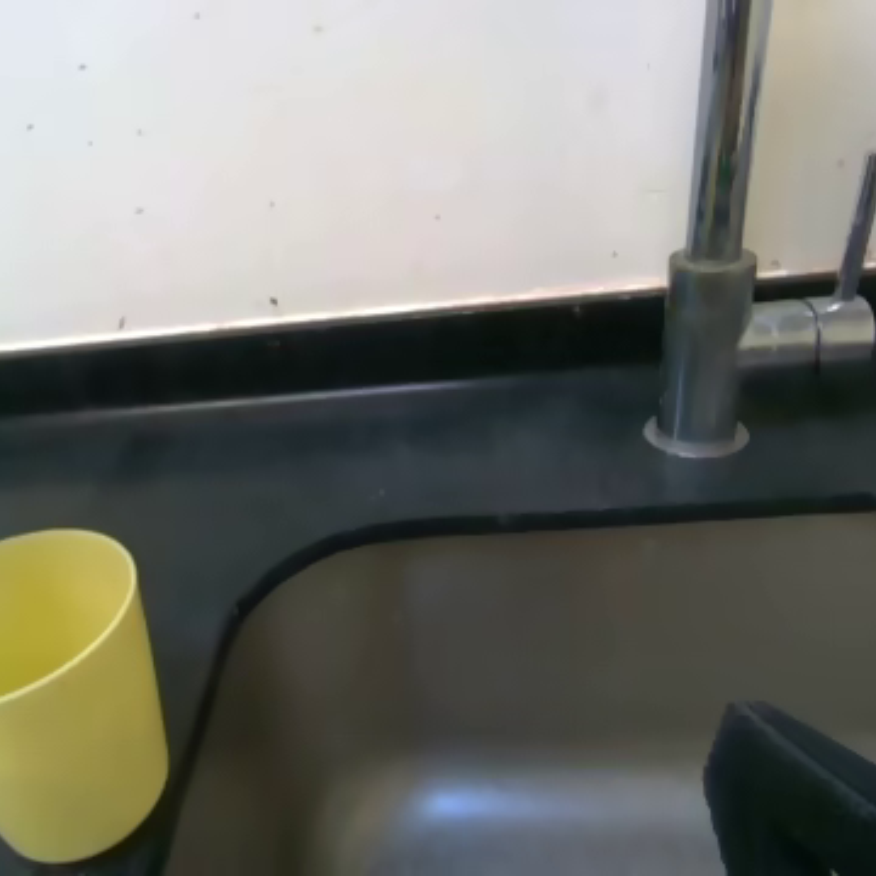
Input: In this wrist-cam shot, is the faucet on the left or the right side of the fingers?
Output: right
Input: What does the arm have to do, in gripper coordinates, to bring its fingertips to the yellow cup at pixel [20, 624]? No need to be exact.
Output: 10 centimeters to the left, 10 centimeters down, 14 centimeters forward
